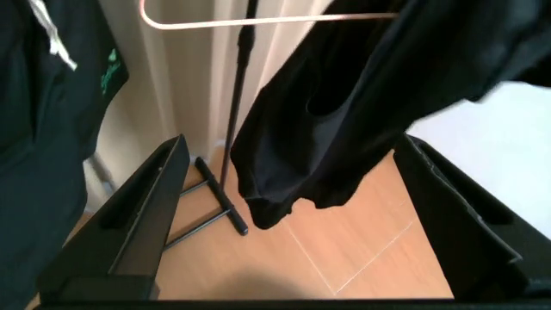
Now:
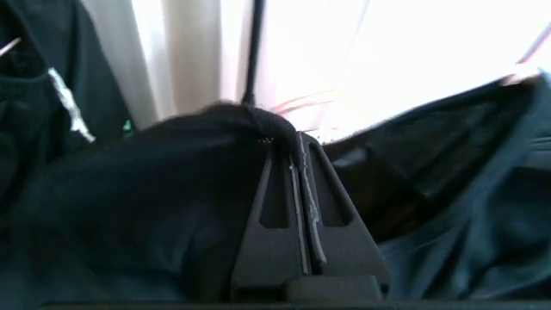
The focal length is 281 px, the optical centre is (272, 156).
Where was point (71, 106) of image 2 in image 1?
[49, 23]
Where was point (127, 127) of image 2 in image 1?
[113, 57]
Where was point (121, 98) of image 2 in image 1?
[104, 23]
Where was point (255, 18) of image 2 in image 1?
out of view
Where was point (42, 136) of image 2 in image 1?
[15, 57]
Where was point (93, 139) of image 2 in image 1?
[75, 66]
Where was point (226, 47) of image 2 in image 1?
out of view
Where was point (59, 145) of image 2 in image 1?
[37, 69]
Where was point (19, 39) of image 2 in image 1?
out of view
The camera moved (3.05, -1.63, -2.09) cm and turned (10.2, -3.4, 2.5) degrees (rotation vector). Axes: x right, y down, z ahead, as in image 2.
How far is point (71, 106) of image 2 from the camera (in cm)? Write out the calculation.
Match in image 1: (49, 23)
Lens distortion: small
Corrected for the turn = (49, 23) rotated by (-10.2, 3.4, -2.5) degrees = (83, 92)
Shift in y = 92 - 106 = -14 px
Pixels from centre = 92 - 156 = -64 px
Depth = (focal length × move down - pixels from centre × move ahead) / shift = (281 × (-1.63) - (-64) × (-2.09)) / (-14) = (-458.03 - 133.76) / (-14) = -591.79 / (-14) = 42.3 cm
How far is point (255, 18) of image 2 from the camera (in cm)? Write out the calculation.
Match in image 1: out of view, so can't triangulate
Depth by eye ≈ 49.0 cm
